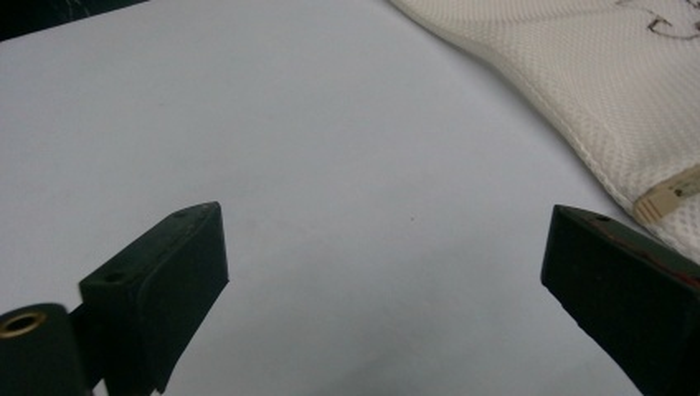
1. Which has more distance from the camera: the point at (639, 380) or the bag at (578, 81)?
bag at (578, 81)
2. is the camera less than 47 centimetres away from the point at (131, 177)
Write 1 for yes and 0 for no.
1
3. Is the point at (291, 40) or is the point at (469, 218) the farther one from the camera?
point at (291, 40)
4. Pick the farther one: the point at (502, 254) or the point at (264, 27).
point at (264, 27)
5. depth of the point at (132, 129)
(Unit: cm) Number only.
22.4
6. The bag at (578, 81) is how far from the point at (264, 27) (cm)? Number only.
22.9
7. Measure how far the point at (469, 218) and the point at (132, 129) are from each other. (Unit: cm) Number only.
20.8
